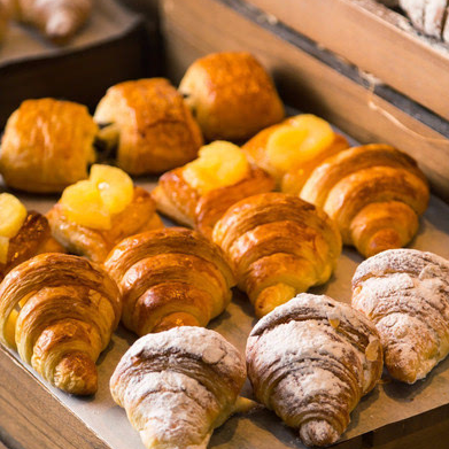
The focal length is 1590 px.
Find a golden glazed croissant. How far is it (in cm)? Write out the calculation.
Location: (314, 364)
Opposite edges: (311, 295), (316, 446)
Span in pixels = sqrt((316 - 311)**2 + (446 - 295)**2) = 151 px
Real span ~ 11.4 cm
Distance = focal length * real span / span in pixels = 1590 * 11.4 / 151 = 120.0 cm
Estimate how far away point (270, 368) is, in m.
1.21
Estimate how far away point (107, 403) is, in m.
1.23
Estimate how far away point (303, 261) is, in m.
1.35
